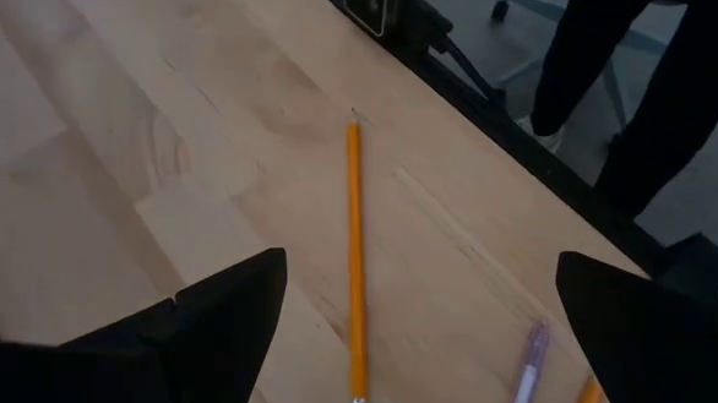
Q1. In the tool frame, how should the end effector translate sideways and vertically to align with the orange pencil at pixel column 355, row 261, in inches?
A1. left by 1.2, down by 2.0

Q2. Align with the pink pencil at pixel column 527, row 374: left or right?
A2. right

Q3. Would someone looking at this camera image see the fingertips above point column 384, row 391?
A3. yes

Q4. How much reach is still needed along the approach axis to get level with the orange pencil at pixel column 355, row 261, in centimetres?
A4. 10.2

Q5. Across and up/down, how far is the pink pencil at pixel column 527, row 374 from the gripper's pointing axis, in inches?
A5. right by 2.3, down by 3.8

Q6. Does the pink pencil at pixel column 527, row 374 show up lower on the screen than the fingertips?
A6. yes

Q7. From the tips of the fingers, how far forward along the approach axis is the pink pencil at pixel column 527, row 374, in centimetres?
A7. 6.3

